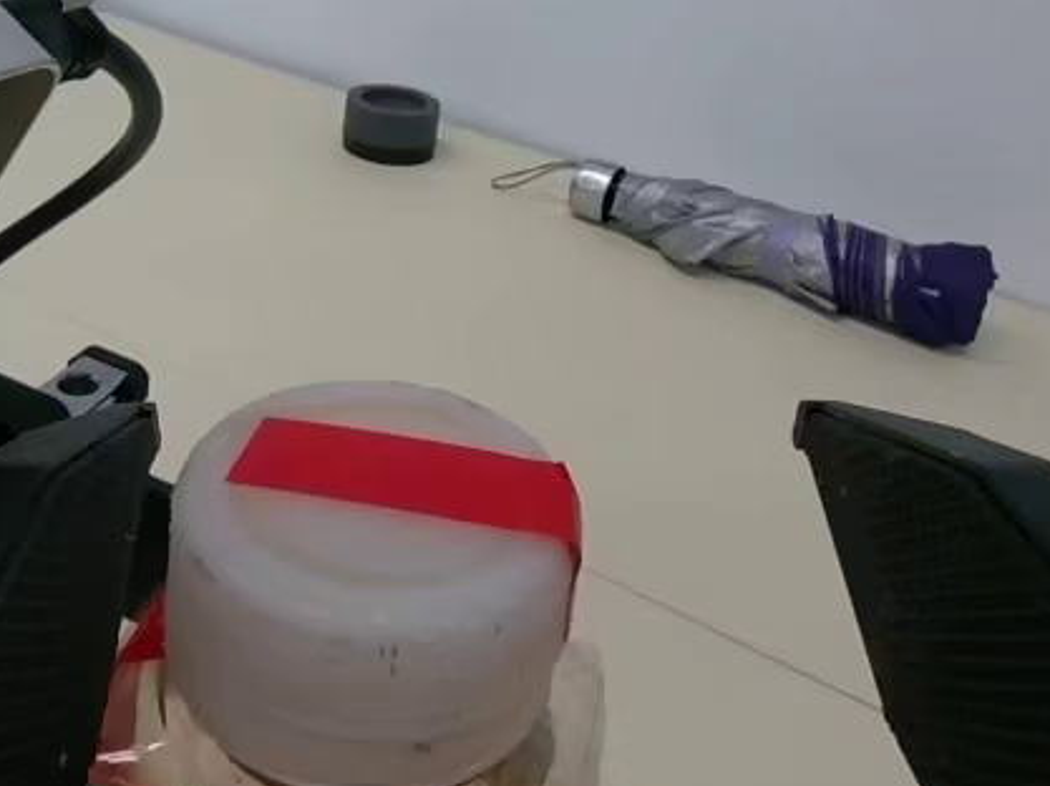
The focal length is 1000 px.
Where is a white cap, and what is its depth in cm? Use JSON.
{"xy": [366, 653], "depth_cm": 9.0}
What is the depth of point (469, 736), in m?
0.098
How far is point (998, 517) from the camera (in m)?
0.072
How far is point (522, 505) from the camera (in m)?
0.105
